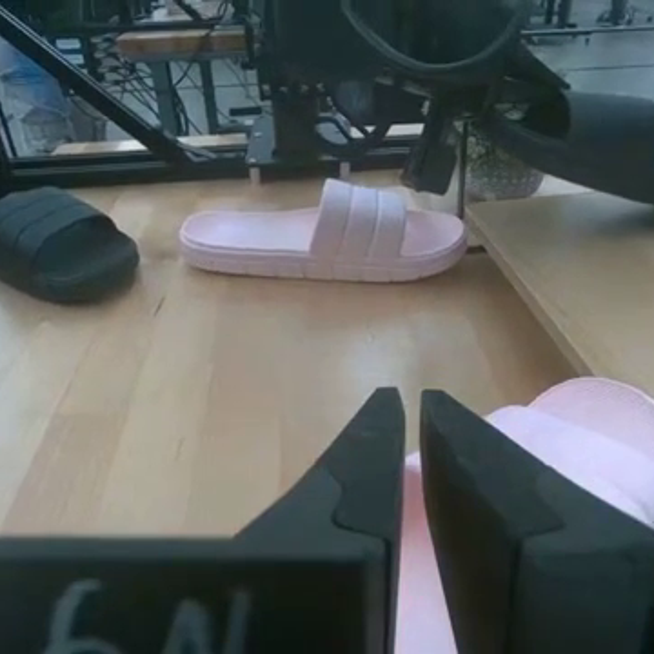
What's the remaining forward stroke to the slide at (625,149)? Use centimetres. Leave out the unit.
35.0
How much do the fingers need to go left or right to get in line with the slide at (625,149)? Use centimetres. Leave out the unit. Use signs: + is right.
18.1
